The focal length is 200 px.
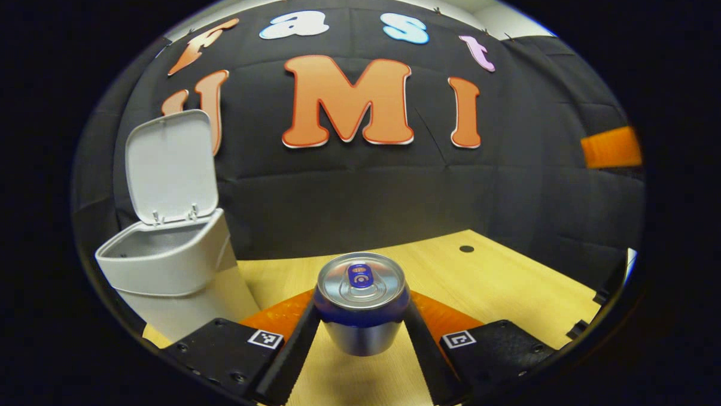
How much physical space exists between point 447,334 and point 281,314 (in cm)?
9.3

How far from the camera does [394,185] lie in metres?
0.60

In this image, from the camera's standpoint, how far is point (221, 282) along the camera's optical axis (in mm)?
190

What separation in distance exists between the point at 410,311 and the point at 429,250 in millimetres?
616

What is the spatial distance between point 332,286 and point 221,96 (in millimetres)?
642

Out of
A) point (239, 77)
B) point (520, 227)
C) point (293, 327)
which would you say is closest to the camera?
point (293, 327)

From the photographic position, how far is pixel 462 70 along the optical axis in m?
0.50

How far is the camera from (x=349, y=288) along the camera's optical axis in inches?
4.00

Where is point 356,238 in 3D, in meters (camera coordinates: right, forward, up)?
(-0.014, 0.652, -0.140)

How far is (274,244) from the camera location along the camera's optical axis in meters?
0.60

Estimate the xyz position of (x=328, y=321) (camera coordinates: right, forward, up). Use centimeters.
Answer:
(-1.9, 9.6, -8.3)

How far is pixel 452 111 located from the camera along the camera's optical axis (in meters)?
0.55

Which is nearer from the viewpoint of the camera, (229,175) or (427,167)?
(229,175)

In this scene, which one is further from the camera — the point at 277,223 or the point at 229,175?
the point at 277,223

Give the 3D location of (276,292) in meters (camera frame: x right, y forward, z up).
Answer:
(-0.251, 0.478, -0.306)

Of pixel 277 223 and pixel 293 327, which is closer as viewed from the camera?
pixel 293 327

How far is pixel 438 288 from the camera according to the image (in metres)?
0.45

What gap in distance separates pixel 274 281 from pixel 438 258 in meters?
0.56

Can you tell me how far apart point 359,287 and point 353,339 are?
47 millimetres

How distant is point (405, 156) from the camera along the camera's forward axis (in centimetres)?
56.9

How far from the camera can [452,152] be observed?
23.65 inches

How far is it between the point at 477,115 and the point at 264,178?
2.619ft

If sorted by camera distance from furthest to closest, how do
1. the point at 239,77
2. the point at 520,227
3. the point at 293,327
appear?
the point at 520,227 > the point at 239,77 > the point at 293,327
